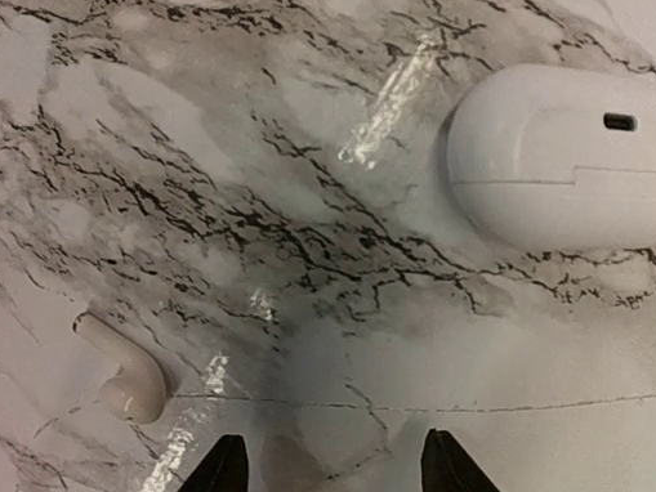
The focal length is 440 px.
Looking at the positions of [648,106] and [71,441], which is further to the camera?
[71,441]

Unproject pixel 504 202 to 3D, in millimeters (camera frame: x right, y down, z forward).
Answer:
(33, -8, 79)

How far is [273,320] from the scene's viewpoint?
0.335 ft

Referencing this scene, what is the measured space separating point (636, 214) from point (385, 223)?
0.182 ft

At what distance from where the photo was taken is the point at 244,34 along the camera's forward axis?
3.75 inches

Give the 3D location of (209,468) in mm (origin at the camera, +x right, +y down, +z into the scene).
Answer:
(-23, 43, 77)

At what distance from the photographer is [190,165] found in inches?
3.88

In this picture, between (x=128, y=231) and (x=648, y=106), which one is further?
(x=128, y=231)

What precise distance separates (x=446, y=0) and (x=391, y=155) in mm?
42

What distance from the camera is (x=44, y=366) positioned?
0.342 feet

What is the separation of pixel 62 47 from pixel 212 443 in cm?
11.2

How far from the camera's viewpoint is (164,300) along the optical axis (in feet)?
0.334

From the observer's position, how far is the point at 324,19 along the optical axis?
0.311ft

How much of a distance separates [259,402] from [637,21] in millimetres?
146

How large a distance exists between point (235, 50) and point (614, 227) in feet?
0.302

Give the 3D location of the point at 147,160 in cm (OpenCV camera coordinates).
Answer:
(-4.3, -2.0, 9.8)

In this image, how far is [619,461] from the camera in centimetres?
10.7

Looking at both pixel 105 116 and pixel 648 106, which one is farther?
pixel 105 116

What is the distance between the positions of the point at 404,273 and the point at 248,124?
0.049 m

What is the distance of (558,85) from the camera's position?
0.248ft

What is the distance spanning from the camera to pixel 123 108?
0.097 metres
